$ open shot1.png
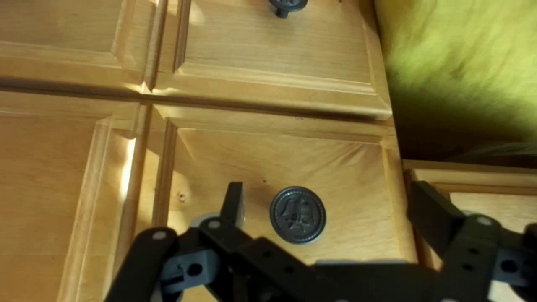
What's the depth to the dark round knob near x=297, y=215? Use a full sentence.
Along the camera's viewing axis, the dark round knob near x=297, y=215 is 16.3 cm out.

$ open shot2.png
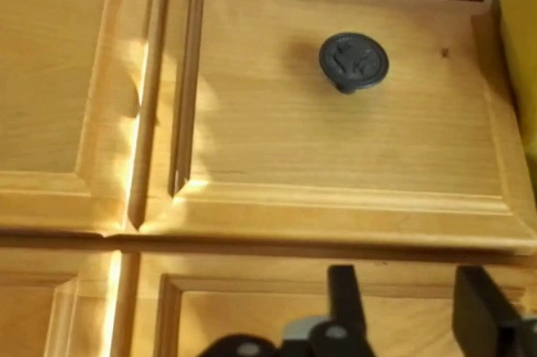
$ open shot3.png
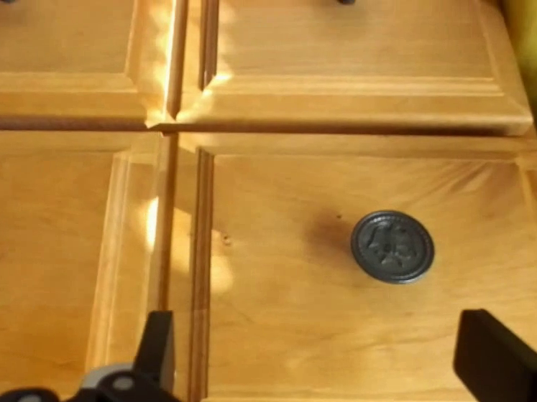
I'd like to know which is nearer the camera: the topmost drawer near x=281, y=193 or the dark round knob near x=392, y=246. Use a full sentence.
Of the topmost drawer near x=281, y=193 and the dark round knob near x=392, y=246, the one in front from the camera's view is the dark round knob.

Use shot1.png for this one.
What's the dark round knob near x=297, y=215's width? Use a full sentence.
For the dark round knob near x=297, y=215, the width is 3.1 cm.

